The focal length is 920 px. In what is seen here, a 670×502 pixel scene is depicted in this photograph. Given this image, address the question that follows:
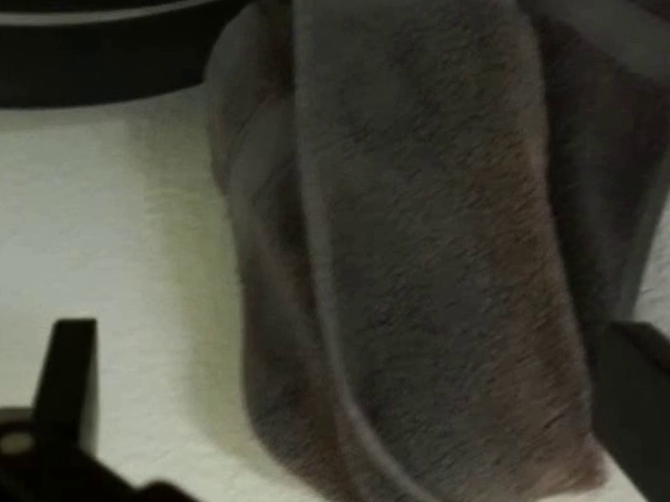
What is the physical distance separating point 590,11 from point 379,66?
121 mm

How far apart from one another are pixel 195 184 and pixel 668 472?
0.50 m

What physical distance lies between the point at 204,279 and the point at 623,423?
450 millimetres

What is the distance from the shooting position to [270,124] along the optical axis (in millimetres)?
515

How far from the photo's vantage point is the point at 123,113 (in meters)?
0.66

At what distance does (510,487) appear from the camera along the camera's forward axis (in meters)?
0.44

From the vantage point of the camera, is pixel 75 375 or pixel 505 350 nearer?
pixel 75 375

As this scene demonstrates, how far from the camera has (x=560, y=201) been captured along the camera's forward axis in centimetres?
49.6

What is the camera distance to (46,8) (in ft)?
1.90

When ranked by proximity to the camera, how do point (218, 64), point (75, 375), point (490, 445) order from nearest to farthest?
point (75, 375) < point (490, 445) < point (218, 64)

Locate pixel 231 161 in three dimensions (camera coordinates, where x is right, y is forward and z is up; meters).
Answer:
(-0.062, 0.542, 0.053)

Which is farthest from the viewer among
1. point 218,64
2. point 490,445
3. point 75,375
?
point 218,64

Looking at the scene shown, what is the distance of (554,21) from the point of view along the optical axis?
0.52m

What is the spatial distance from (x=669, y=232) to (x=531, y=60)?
0.419ft

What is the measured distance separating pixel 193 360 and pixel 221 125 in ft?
0.49

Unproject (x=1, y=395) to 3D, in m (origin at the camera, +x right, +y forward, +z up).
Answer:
(-0.225, 0.597, -0.099)

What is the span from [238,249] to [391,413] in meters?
0.15

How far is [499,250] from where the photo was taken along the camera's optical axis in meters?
0.45

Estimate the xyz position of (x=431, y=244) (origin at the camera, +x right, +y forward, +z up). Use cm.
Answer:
(4.5, 45.7, 0.3)

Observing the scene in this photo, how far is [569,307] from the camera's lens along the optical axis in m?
0.46

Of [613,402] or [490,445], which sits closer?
[613,402]

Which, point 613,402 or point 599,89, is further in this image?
point 599,89

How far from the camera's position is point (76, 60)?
0.56m
